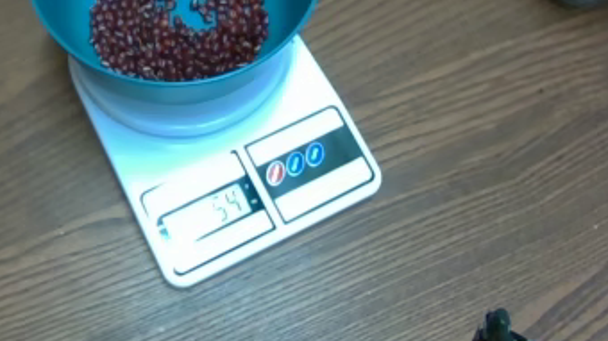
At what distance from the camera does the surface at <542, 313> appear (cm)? ~39.0 cm
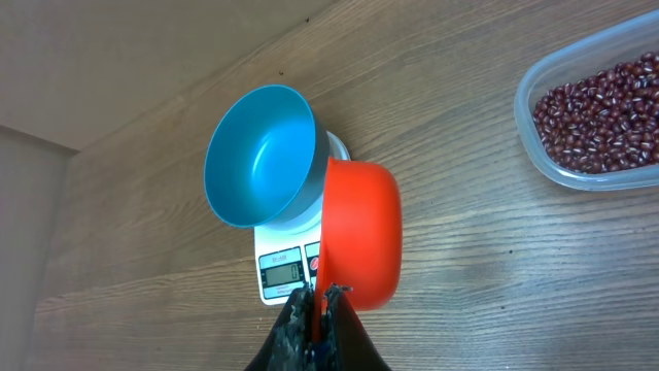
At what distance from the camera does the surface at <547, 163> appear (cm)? ~24.8 cm
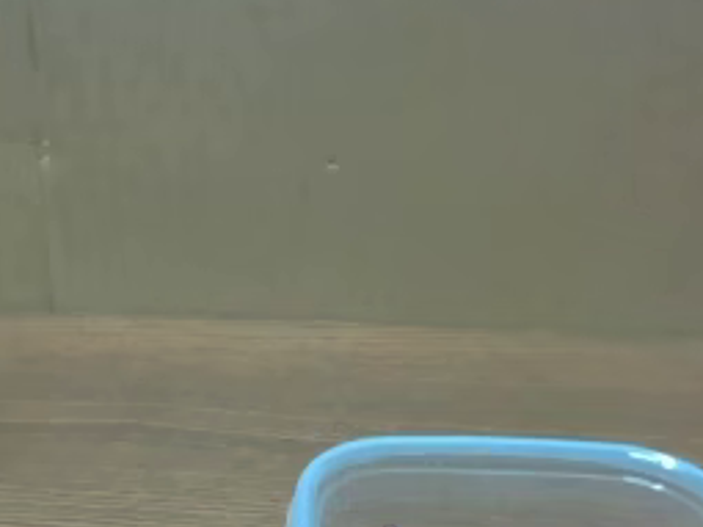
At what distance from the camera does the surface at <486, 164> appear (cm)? ~59.7 cm
